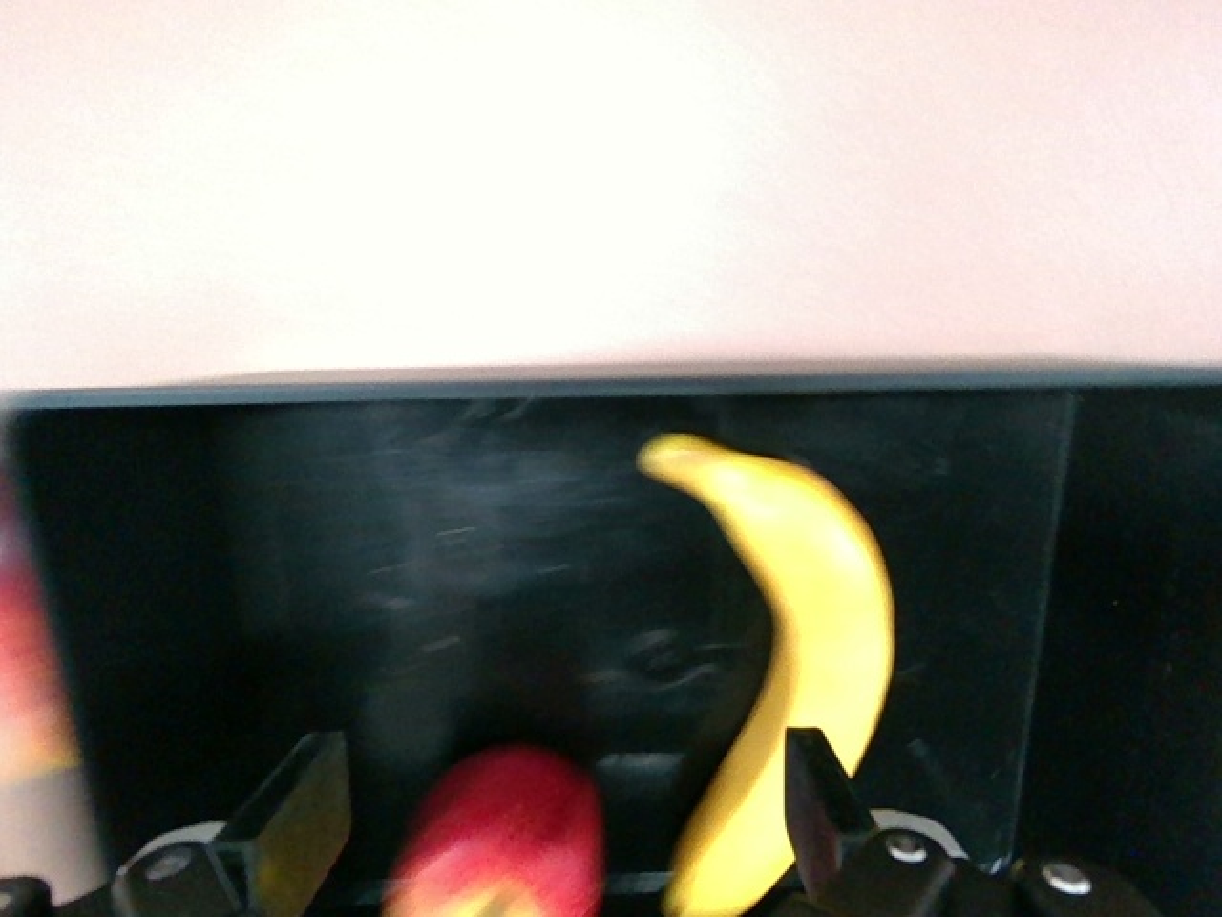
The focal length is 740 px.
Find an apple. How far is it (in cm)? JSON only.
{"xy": [506, 835], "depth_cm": 24.7}
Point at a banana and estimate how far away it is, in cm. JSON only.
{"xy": [812, 554], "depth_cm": 24.6}
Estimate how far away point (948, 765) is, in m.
0.30
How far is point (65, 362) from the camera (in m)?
0.25
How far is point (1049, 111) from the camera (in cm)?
23.9
